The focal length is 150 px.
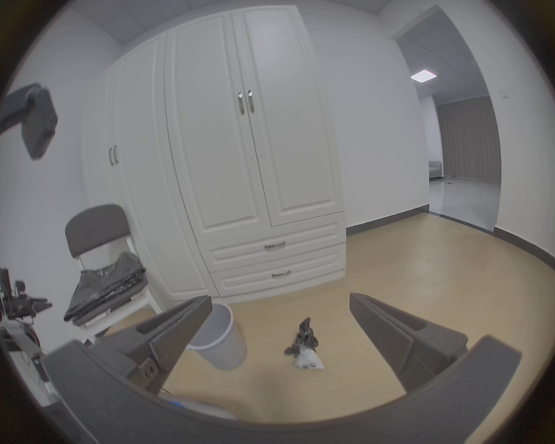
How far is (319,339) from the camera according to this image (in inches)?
21.43

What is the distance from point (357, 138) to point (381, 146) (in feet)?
0.98

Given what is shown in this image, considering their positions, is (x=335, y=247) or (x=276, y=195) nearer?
(x=276, y=195)

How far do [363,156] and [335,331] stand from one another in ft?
4.53

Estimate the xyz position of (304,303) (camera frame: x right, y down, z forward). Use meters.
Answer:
(0.156, 0.457, 0.774)

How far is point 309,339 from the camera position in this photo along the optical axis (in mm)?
432

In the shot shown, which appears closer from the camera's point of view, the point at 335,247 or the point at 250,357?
the point at 250,357

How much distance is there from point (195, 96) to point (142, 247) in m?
0.86

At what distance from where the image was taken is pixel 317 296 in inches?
31.53

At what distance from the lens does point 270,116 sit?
59.3 cm

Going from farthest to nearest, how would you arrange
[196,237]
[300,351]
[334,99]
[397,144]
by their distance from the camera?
[397,144] > [334,99] > [196,237] > [300,351]

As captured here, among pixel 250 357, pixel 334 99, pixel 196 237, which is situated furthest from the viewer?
pixel 334 99

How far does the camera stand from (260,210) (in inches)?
28.04

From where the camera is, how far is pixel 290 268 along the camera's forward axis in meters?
0.82

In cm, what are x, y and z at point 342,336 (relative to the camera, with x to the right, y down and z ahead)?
(29.1, 50.2, 53.1)

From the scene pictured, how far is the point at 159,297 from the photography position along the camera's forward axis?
0.80 metres

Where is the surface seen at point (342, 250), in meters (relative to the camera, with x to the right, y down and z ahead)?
(0.382, 0.165, 0.826)

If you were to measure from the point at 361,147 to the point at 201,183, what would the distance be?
4.388 feet

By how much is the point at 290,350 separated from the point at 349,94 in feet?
6.04

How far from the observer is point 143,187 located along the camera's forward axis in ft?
1.99

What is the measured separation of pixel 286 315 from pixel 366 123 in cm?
166.0

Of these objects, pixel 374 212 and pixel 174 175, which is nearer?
pixel 174 175

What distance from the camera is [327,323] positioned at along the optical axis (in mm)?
615
